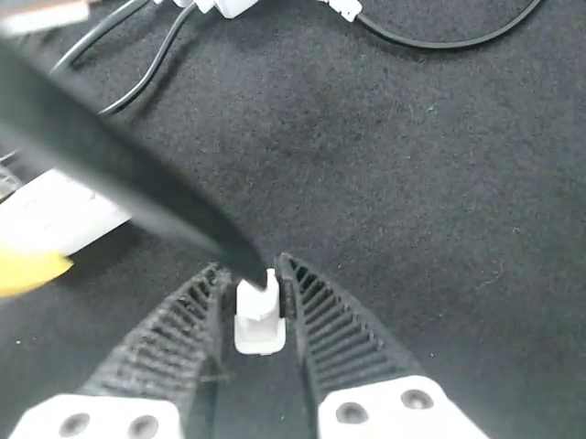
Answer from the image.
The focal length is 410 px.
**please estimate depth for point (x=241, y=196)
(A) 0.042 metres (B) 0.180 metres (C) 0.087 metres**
(B) 0.180 metres

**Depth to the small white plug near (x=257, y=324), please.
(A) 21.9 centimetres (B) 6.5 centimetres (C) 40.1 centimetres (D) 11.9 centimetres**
(D) 11.9 centimetres

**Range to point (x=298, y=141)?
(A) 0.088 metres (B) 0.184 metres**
(B) 0.184 metres

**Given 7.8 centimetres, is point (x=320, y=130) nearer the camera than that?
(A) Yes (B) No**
(B) No

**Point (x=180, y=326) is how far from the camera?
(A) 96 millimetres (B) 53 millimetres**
(A) 96 millimetres

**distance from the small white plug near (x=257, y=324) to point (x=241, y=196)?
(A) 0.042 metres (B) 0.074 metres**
(B) 0.074 metres

